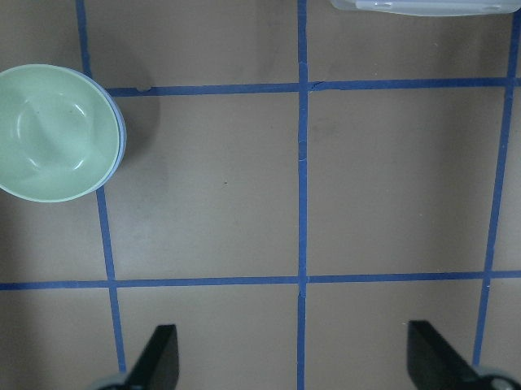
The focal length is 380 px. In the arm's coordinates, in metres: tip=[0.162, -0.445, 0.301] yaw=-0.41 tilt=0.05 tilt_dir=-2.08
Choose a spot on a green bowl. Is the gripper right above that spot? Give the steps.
Green bowl: pixel (51, 131)
Spot straight below the gripper: (273, 201)
Offset right in the picture: about -0.248 m
Offset up in the picture: about 0.092 m
Picture right, in the arm's axes = (cos(yaw), sin(yaw)) = (cos(-0.41), sin(-0.41)) = (0.917, -0.399)
Picture up, in the arm's axes = (-sin(yaw), cos(yaw)) = (0.399, 0.917)
Move = offset right * picture right + offset up * picture up = -0.248 * (0.917, -0.399) + 0.092 * (0.399, 0.917) = (-0.191, 0.183) m
Goal = tip + move = (0.162, -0.445) + (-0.191, 0.183) = (-0.029, -0.262) m
Distance to move = sqrt((-0.191)^2 + 0.183^2) = 0.265 m
Lined up (within 0.02 m)? 0.265 >= 0.02, so no
